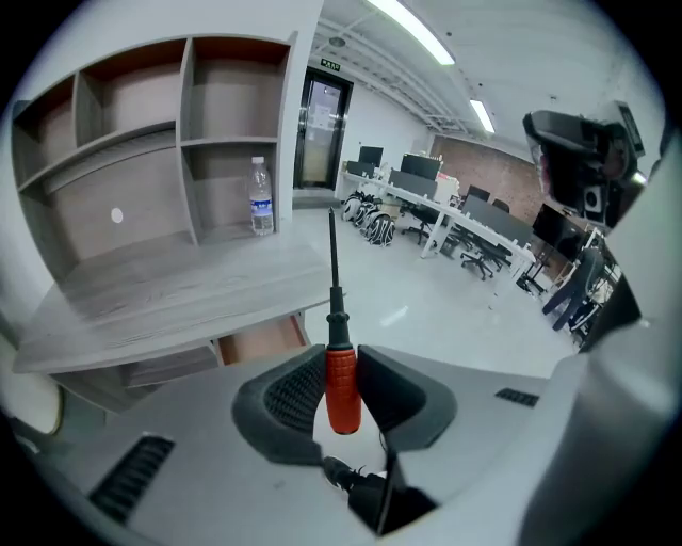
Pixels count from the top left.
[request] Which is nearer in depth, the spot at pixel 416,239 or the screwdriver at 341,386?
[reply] screwdriver at 341,386
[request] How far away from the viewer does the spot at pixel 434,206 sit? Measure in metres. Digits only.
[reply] 1.81
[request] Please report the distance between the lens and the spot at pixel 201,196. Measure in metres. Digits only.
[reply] 0.38
